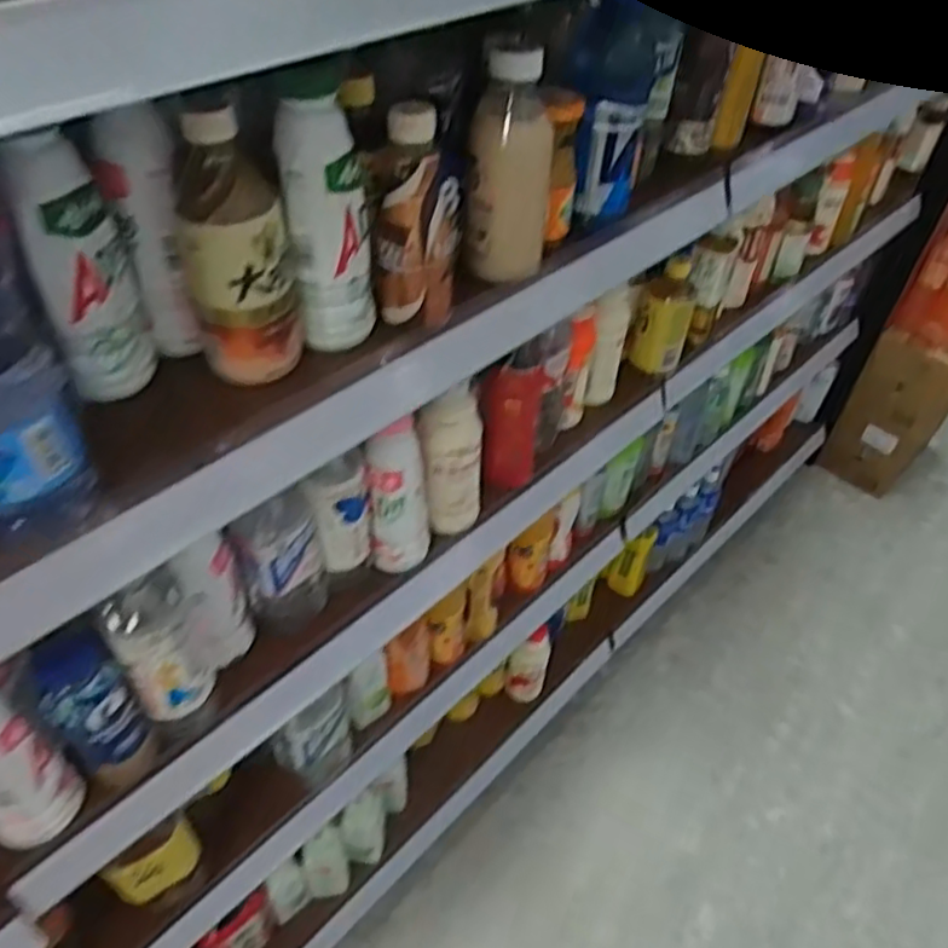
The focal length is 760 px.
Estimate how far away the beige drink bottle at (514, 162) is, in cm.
62.6
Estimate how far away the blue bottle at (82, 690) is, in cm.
59.4
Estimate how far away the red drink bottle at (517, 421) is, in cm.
85.2
